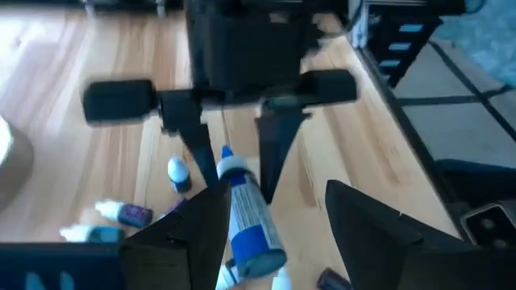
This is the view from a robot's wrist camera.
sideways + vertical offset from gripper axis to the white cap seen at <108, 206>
left 14.4 cm, down 7.2 cm

